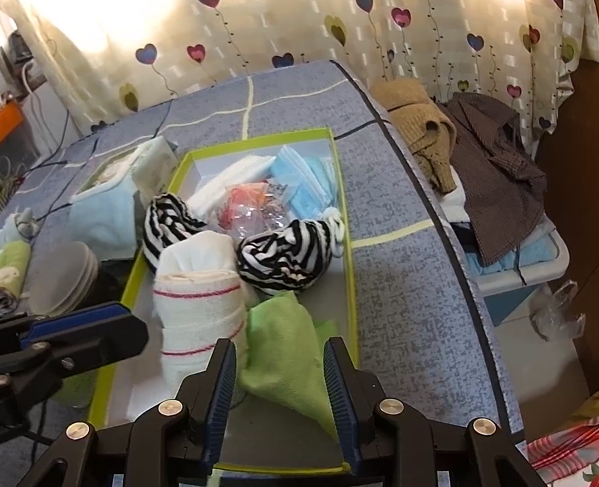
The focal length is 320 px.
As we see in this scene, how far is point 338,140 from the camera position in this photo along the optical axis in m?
0.331

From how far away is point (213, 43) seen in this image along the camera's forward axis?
1.894ft

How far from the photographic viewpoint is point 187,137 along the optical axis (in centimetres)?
41.7

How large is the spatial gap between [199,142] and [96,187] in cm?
18.9

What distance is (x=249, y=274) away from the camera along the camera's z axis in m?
0.195

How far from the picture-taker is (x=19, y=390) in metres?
0.059

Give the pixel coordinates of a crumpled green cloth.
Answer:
(283, 343)

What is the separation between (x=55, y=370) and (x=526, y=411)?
39.90 inches

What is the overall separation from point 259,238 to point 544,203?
786mm

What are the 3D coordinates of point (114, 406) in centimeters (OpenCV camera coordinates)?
(-11.7, 10.3, 15.6)

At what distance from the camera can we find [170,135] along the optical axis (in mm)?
440

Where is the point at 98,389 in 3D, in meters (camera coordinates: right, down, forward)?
(-0.124, 0.089, 0.150)

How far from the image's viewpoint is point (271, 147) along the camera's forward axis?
30.5 centimetres

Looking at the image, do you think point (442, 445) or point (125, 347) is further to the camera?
point (125, 347)

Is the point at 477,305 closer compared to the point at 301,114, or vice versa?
the point at 477,305

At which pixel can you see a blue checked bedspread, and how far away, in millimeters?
(411,307), 186 millimeters

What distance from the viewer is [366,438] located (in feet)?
0.222

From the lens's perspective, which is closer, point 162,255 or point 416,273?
point 162,255

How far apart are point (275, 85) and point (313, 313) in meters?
0.444
